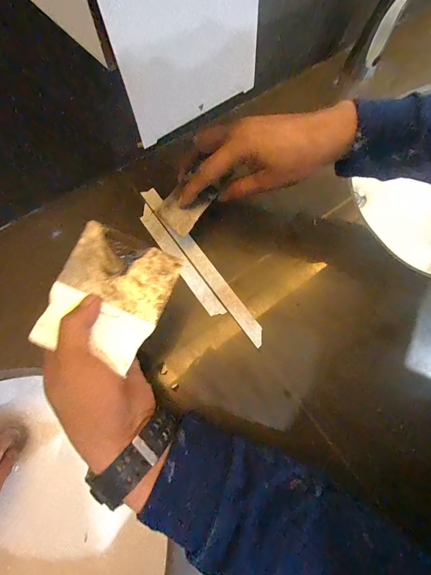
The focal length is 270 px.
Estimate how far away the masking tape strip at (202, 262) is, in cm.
33.6
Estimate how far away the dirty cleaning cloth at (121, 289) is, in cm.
22.5
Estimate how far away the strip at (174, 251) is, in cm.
33.5
